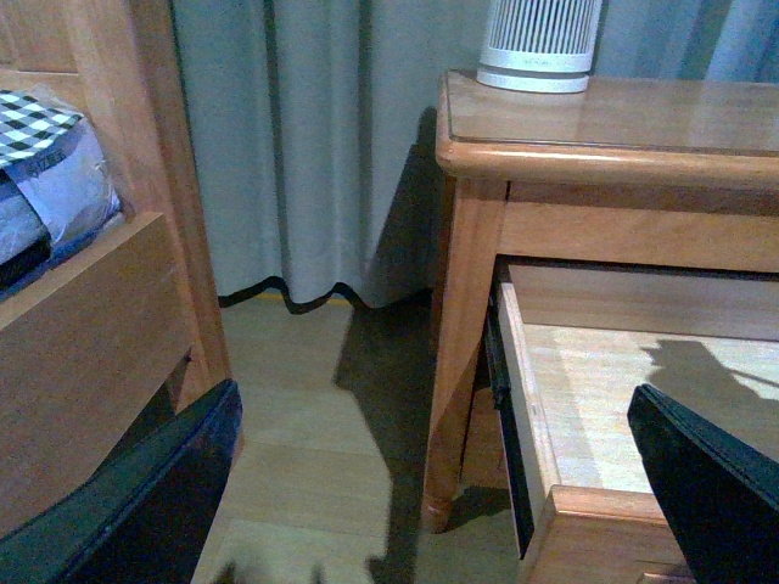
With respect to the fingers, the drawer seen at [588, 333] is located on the right.
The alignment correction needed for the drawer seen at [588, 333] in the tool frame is 160 millimeters right and 160 millimeters down.
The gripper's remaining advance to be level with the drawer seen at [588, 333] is 261 millimeters.
